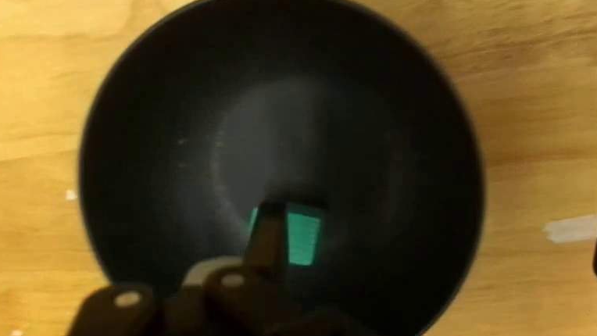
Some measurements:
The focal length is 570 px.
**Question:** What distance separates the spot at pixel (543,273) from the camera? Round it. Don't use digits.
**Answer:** Eleven inches.

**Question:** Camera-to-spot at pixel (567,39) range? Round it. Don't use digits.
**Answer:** Ten inches.

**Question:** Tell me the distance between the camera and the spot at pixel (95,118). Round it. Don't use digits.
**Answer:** Ten inches.

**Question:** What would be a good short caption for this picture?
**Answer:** Gripper reaching into a black bowl

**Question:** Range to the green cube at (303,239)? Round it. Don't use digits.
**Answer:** Eleven inches.

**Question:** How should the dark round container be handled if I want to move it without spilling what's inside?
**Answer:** Hold it by opposite sides of the rim and keep it level as you lift.

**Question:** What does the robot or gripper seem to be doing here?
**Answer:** It seems to be picking up a green block from a black bowl or placing it there.

